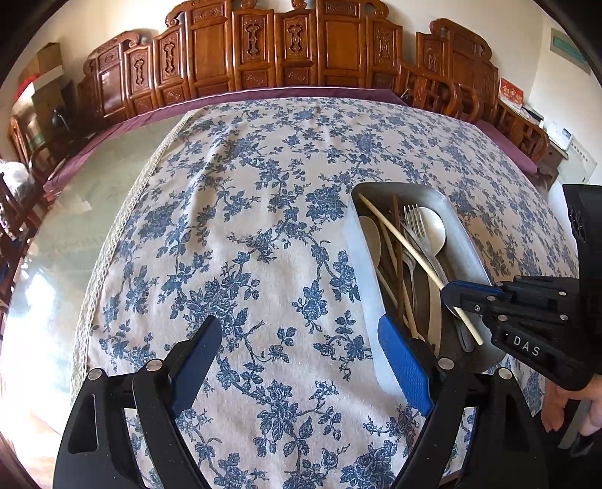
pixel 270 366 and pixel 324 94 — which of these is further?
pixel 324 94

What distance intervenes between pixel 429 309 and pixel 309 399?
13.7cm

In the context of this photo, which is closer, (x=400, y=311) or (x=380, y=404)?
(x=380, y=404)

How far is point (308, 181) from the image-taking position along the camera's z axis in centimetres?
31.7

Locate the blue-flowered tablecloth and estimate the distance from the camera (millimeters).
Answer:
[245, 226], 270 millimeters

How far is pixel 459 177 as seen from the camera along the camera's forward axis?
35.0 centimetres

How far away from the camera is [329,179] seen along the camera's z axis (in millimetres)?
320

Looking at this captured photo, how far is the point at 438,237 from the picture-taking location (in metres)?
0.24

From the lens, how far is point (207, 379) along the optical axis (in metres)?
0.17

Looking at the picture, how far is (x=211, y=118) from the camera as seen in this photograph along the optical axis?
472 mm

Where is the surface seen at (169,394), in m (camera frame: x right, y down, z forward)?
(-0.046, 0.048, 0.060)

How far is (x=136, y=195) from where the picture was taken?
0.31m

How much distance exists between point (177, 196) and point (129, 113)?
53.13 inches

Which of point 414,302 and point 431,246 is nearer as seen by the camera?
point 414,302

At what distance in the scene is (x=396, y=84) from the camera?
3.139ft

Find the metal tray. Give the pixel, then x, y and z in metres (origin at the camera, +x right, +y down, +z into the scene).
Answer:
(466, 241), at (0.174, -0.015, 0.197)

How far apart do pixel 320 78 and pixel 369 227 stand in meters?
1.18

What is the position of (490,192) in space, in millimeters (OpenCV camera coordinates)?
(377, -126, 333)

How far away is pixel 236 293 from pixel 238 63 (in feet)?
4.17
